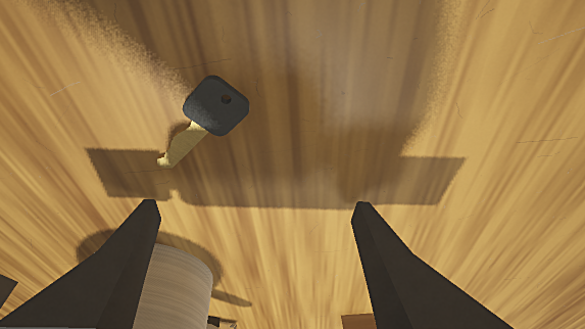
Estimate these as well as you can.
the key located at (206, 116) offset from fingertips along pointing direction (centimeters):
0.5
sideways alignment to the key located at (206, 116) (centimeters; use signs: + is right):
-1.9
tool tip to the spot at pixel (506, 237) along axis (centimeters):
0.6
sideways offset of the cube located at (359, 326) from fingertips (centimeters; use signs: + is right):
8.0
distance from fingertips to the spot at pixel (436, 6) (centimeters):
10.4
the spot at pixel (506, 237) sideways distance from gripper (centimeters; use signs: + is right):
14.0
